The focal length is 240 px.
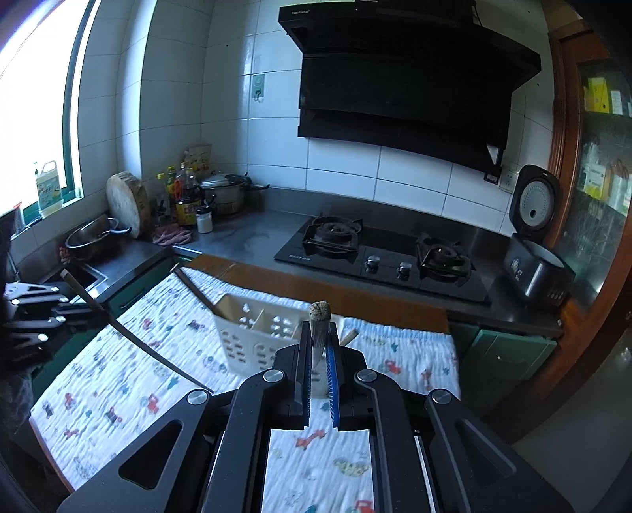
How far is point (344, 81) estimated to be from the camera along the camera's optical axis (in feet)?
2.473

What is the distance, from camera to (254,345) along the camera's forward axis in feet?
1.085

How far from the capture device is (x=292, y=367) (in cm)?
8.4

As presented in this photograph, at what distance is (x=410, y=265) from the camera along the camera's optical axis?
757mm

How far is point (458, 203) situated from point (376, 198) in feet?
1.283

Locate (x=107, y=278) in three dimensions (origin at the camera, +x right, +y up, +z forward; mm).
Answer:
(-726, -34, 622)

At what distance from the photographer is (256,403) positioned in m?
0.065

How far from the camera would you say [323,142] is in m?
1.000

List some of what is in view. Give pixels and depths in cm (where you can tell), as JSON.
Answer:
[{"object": "lidded pot", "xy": [222, 193], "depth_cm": 103.4}, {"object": "chopstick", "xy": [319, 327], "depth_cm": 10.9}, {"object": "sink", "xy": [85, 276]}, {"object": "rice cooker", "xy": [533, 252]}, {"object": "two-burner gas stove", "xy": [387, 257], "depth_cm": 86.4}, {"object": "black range hood", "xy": [399, 91], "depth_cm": 71.4}]

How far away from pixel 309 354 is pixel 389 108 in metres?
0.986

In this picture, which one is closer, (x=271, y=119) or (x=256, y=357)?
(x=256, y=357)

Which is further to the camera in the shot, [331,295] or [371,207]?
[371,207]

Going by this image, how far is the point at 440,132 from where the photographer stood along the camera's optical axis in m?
0.781

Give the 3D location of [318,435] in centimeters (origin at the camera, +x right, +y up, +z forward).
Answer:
(0.6, -25.6, 31.1)

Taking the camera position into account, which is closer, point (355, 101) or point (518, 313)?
point (518, 313)

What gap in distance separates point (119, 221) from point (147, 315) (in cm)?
68.4

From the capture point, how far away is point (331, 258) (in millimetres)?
827

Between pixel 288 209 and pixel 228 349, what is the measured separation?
92.2 centimetres
